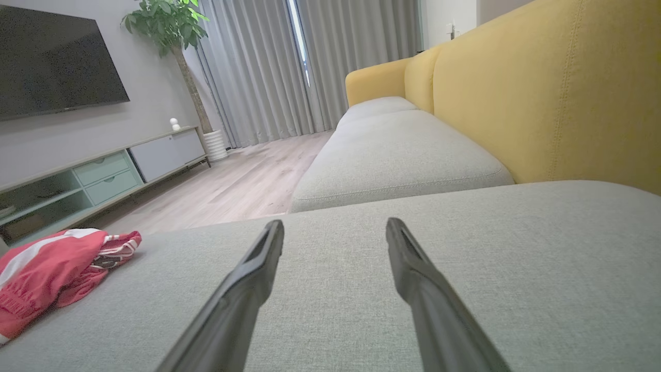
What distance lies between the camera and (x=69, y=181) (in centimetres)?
169.1

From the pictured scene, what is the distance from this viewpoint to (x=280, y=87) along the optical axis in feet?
11.729

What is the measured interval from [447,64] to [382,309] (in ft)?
4.025

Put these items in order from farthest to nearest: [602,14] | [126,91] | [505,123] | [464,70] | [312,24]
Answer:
[312,24] > [126,91] > [464,70] > [505,123] > [602,14]

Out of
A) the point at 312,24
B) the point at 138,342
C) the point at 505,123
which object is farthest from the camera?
the point at 312,24

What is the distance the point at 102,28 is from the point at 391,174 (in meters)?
3.204

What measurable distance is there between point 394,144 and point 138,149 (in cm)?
228.8

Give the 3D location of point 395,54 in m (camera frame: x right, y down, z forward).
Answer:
(0.830, -1.943, 3.218)

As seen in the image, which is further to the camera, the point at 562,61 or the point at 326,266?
the point at 562,61

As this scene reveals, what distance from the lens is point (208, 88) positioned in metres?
3.652

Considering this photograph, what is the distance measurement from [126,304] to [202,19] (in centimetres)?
365.4

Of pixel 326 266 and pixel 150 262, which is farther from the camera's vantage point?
pixel 150 262

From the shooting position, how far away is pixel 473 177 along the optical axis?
57.2cm

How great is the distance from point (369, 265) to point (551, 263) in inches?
7.05

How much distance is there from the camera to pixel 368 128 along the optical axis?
1.104m

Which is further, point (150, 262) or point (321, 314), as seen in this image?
point (150, 262)

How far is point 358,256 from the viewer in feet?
1.012

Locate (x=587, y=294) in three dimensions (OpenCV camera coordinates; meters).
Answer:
(0.218, 0.075, 0.206)

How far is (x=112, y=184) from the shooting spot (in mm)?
1914

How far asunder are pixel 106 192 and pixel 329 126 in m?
2.702

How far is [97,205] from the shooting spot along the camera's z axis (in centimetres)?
179.8

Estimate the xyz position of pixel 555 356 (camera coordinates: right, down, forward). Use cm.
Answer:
(15.9, 10.6, 17.2)

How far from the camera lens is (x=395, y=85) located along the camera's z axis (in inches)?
100.03
